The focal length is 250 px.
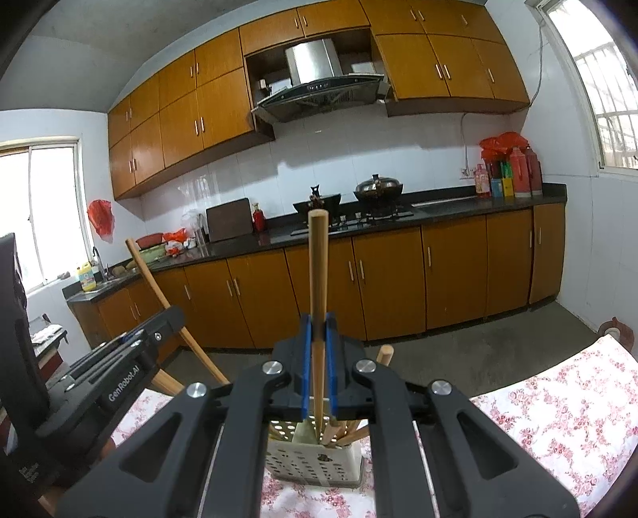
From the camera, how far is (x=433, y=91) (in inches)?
44.53

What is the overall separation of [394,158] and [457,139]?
558mm

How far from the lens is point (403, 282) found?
130.2 cm

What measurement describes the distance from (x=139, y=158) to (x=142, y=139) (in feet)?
0.55

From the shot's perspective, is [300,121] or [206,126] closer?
[206,126]

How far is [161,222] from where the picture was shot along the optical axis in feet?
6.82

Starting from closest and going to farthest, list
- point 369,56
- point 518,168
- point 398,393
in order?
point 398,393, point 518,168, point 369,56

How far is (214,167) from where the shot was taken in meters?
1.86

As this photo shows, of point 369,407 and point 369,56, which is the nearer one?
point 369,407

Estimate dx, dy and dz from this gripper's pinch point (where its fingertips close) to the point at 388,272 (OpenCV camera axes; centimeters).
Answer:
(38.3, 3.1, 116.8)

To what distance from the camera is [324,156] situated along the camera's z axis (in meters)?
1.71

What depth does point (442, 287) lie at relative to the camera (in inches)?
50.20

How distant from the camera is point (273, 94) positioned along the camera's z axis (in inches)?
47.55

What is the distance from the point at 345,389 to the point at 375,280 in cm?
129.1

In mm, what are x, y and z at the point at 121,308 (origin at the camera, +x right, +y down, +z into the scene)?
(-1318, 325, 1223)

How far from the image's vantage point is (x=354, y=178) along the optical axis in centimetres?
171.5

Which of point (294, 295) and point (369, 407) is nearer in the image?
point (369, 407)

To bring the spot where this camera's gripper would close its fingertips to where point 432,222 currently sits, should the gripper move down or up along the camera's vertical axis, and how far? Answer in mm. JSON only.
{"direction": "up", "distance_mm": 232}

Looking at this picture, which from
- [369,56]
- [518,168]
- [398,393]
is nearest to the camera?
[398,393]

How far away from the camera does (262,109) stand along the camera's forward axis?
4.281 feet

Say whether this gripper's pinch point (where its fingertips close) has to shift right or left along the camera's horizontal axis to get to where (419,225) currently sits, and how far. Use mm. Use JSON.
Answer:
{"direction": "right", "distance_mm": 530}

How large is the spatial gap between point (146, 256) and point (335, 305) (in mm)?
1724

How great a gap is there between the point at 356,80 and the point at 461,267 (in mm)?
1238

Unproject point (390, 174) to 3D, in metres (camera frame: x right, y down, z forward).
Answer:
(0.527, -0.624, 1.664)

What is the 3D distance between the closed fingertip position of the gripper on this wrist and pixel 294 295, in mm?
1306

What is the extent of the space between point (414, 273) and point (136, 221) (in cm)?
257.4

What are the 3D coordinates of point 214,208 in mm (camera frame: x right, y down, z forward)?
(-867, -427, 1892)
